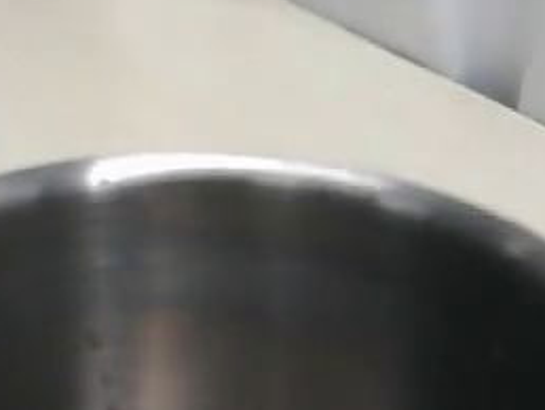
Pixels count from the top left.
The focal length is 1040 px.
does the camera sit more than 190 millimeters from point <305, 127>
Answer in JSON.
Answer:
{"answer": true}
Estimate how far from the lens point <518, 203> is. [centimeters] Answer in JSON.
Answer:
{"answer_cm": 39.3}
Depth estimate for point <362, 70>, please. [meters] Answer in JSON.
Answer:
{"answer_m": 0.500}
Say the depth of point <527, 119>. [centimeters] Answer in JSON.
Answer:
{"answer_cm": 46.3}
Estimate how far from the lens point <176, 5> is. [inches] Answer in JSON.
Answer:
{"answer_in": 22.2}
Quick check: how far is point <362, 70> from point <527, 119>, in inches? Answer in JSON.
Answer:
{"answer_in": 3.1}
